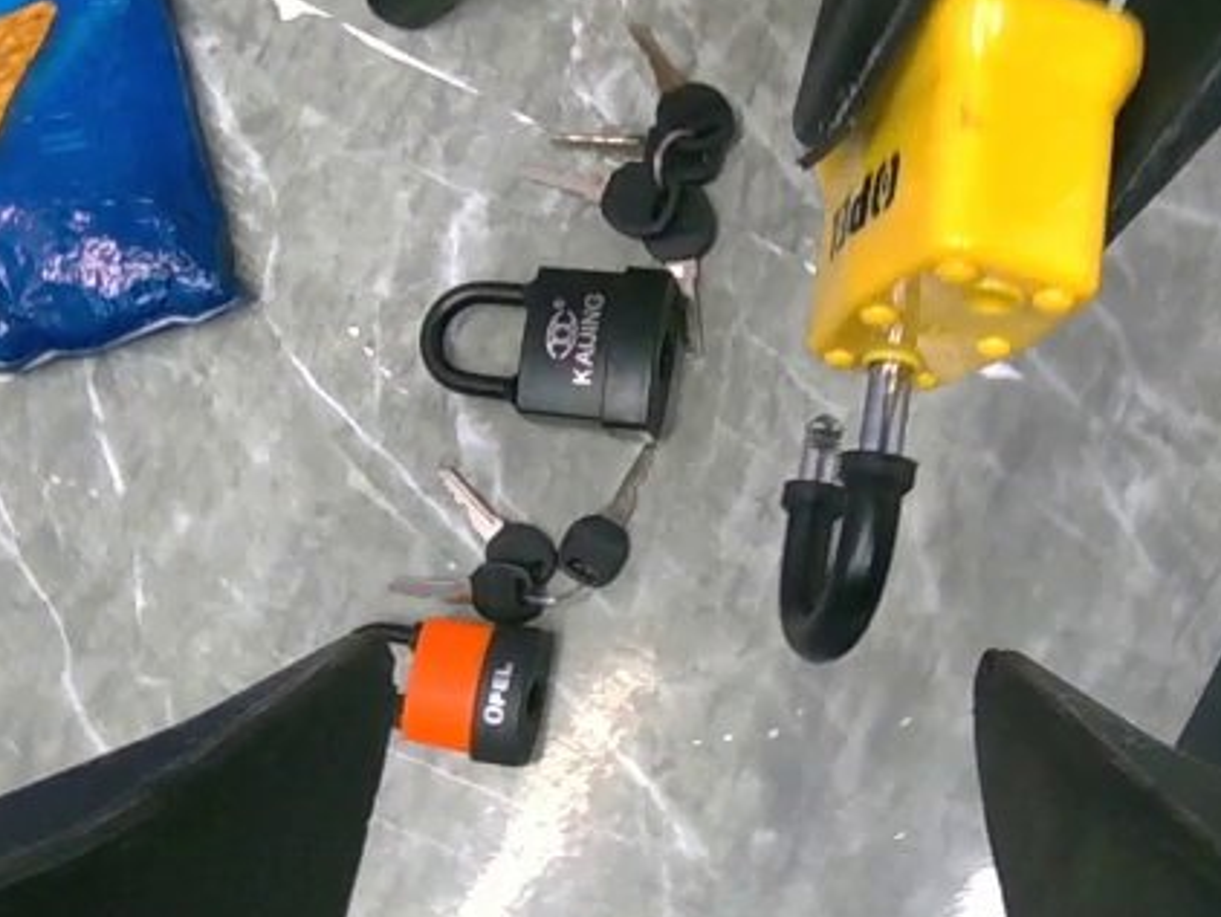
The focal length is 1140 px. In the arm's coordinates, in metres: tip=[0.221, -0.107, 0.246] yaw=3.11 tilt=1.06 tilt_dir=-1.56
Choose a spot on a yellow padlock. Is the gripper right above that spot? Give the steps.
Yellow padlock: at (967, 198)
Spot straight below the gripper: (771, 715)
Gap right in the image ≈ 0.034 m
Gap up in the image ≈ 0.050 m
Image right, in the arm's axes = (cos(yaw), sin(yaw)) = (cos(3.11), sin(3.11)) = (-1.000, 0.032)
Image up, in the arm's axes = (-sin(yaw), cos(yaw)) = (-0.032, -1.000)
Move = gap right × image right + gap up × image up = 0.034 × (-1.000, 0.032) + 0.050 × (-0.032, -1.000) = (-0.036, -0.049) m
Goal = tip + move = (0.221, -0.107) + (-0.036, -0.049) = (0.185, -0.156) m
Length of the move = √((-0.036)² + (-0.049)²) = 0.061 m
Lined up (within 0.02 m)? 0.061 ≥ 0.02, so no
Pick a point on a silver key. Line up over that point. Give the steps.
Silver key: at (658, 56)
Spot straight below the gripper: (771, 715)
Gap right in the image ≈ -0.044 m
Gap up in the image ≈ 0.242 m
Image right, in the arm's axes = (cos(yaw), sin(yaw)) = (cos(3.11), sin(3.11)) = (-1.000, 0.032)
Image up, in the arm's axes = (-sin(yaw), cos(yaw)) = (-0.032, -1.000)
Move = gap right × image right + gap up × image up = -0.044 × (-1.000, 0.032) + 0.242 × (-0.032, -1.000) = (0.036, -0.243) m
Goal = tip + move = (0.221, -0.107) + (0.036, -0.243) = (0.257, -0.350) m
Length of the move = √(0.036² + (-0.243)²) = 0.246 m
Lined up before the move (within 0.02 m)? 0.246 ≥ 0.02, so no
